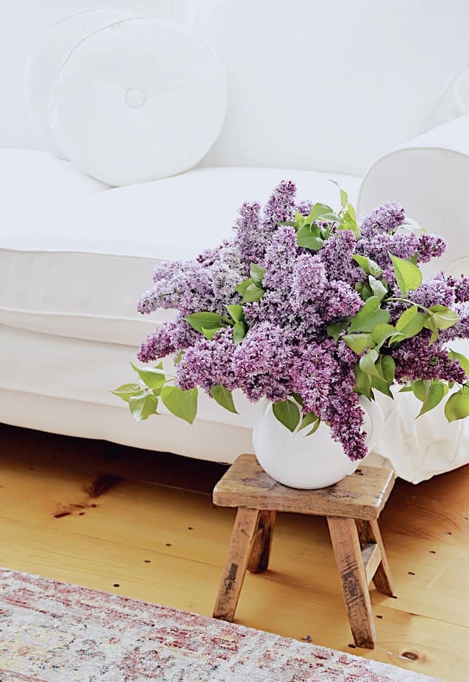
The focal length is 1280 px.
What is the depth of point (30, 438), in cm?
299.5
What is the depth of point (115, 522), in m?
2.579
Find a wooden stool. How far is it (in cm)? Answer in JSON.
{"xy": [342, 524], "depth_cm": 210.8}
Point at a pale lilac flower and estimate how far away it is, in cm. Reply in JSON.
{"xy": [280, 259], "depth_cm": 192.9}
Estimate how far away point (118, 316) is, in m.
2.459
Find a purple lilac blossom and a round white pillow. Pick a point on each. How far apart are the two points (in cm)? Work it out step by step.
Purple lilac blossom: pixel (207, 363), depth ~ 188.0 cm
Round white pillow: pixel (137, 102), depth ~ 300.0 cm
Offset in the image plane ~ 62.2 cm
Depth offset = 300.0 - 188.0 = 112.0 cm
Straight-line distance = sqrt(offset in the image plane**2 + depth offset**2) = sqrt(62.2**2 + 112.0**2) = 128.1 cm
